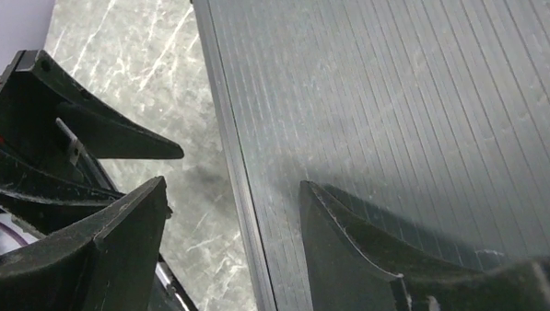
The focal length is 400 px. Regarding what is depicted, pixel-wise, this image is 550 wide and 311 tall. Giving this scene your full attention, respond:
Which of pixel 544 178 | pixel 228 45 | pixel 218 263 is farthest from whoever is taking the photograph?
pixel 218 263

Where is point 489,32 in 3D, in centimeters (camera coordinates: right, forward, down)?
(5.8, 11.0, -3.3)

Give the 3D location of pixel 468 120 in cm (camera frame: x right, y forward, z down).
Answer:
(5.3, 11.4, -1.0)

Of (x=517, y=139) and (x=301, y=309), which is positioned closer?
(x=517, y=139)

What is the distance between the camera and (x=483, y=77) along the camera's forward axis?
11.1cm

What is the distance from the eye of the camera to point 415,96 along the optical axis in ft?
0.40

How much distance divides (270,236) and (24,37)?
68.8 cm

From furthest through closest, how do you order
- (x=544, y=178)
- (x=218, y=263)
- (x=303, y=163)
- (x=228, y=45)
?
1. (x=218, y=263)
2. (x=228, y=45)
3. (x=303, y=163)
4. (x=544, y=178)

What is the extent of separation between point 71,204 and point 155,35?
0.736ft

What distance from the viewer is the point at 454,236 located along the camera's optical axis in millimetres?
114

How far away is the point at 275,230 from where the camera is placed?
0.15m

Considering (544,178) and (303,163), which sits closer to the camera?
(544,178)

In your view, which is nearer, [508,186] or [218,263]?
[508,186]

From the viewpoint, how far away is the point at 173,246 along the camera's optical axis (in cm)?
37.7

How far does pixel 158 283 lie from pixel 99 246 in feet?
1.10

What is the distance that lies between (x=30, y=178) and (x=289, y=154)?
16.8 centimetres

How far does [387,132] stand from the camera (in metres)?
0.12

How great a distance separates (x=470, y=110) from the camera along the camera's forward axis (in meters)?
0.11

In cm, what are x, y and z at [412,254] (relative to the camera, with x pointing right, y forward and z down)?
(2.7, 8.2, 2.0)

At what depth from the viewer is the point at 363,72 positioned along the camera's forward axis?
13.3 centimetres

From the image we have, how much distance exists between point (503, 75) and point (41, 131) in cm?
25.5

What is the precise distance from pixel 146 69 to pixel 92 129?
0.516 feet

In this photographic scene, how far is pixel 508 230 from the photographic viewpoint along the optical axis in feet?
0.35
